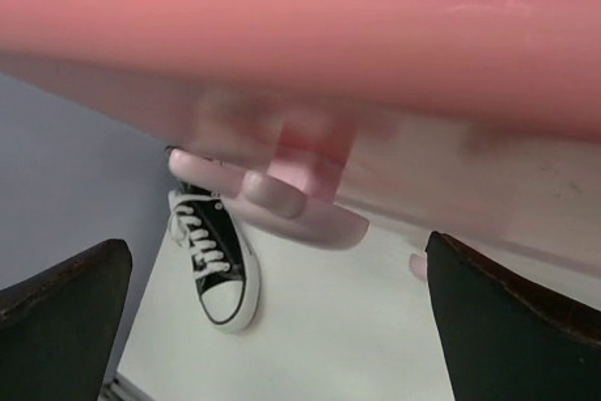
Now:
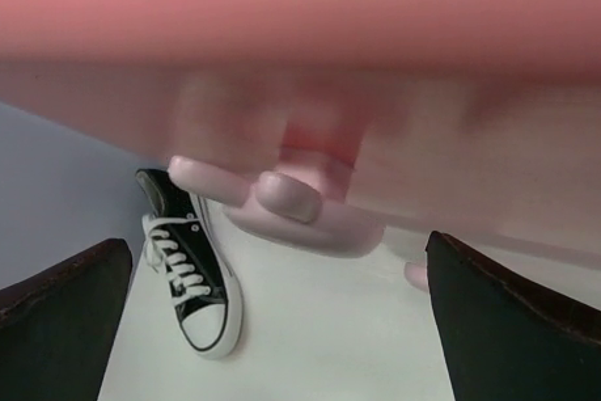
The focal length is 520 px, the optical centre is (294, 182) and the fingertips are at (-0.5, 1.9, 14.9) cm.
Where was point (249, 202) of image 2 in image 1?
[240, 195]
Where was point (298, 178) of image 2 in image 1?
[281, 178]
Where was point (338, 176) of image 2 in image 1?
[327, 174]
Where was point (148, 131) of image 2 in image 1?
[168, 122]
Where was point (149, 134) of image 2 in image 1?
[169, 124]
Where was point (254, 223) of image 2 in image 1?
[245, 214]
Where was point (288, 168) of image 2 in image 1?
[280, 165]
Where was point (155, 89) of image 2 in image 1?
[168, 91]
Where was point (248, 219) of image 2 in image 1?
[239, 210]
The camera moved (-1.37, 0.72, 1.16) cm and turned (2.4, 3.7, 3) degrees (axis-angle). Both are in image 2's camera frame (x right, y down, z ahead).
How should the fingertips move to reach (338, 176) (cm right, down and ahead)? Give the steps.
Same point in image 1: (327, 174)
Lens distortion: small
Without the rotation = (327, 174) rotated by (-2.4, -3.7, -3) degrees = (293, 195)
Parallax in x = 293 − 338 = -45 px
Pixels from centre = 293 − 294 = -1 px
Depth = (focal length × move right − pixels from centre × move ahead) / parallax = (520 × (-1.37) − (-1) × 1.16) / (-45) = (-712.4 − (-1.16)) / (-45) = -711.24 / (-45) = 15.8 cm
Right of the camera = (x − centre x) × depth / focal length = (338 − 294) × 15.8 / 520 = 1.3 cm
Down from the camera = (y − centre y) × depth / focal length = (176 − 182) × 15.8 / 520 = -0.2 cm
Offset = (right, down, depth) − fingertips = (1.3, -0.2, 15.8) − (-0.5, 1.9, 14.9) = (1.8, -2.1, 0.9) cm
If I closed now, would that point be between the fingertips? no
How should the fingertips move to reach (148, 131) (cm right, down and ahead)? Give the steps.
Same point in image 1: (168, 122)
Lens distortion: small
Without the rotation = (168, 122) rotated by (-2.4, -3.7, -3) degrees = (130, 151)
Parallax in y = 151 − 131 = 20 px
Pixels from centre = 151 − 182 = -31 px
Depth = (focal length × move down − pixels from centre × move ahead) / parallax = (520 × 0.72 − (-31) × 1.16) / 20 = (374.4 − (-35.96)) / 20 = 410.36 / 20 = 20.5 cm
Right of the camera = (x − centre x) × depth / focal length = (148 − 294) × 20.5 / 520 = -5.8 cm
Down from the camera = (y − centre y) × depth / focal length = (131 − 182) × 20.5 / 520 = -2.0 cm
Offset = (right, down, depth) − fingertips = (-5.8, -2.0, 20.5) − (-0.5, 1.9, 14.9) = (-5.3, -3.9, 5.6) cm
If I closed now, would that point be between the fingertips? no
